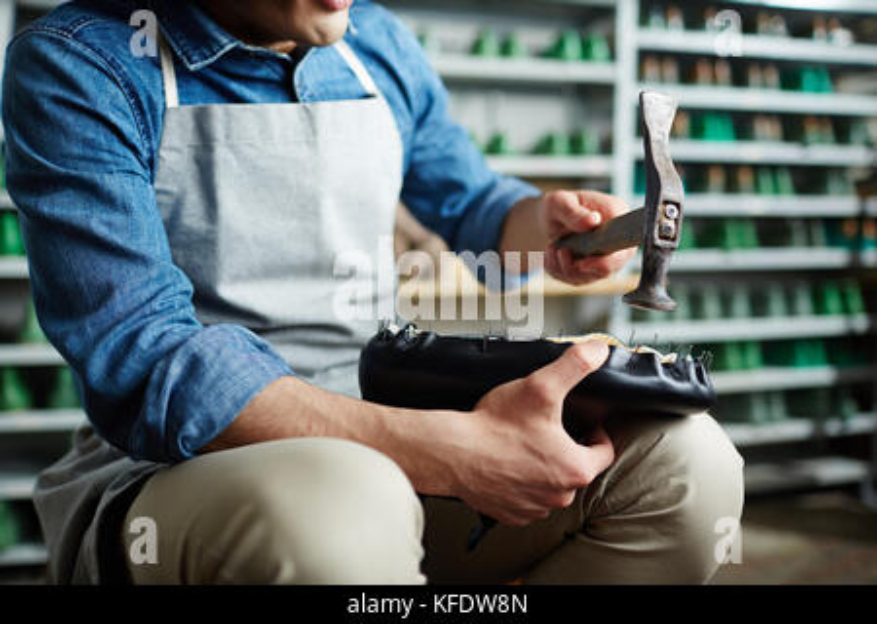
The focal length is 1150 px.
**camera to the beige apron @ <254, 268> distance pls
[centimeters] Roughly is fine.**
Around 95cm.

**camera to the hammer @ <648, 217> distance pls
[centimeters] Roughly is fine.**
Around 80cm.

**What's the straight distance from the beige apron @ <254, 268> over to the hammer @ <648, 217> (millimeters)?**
Around 334mm.

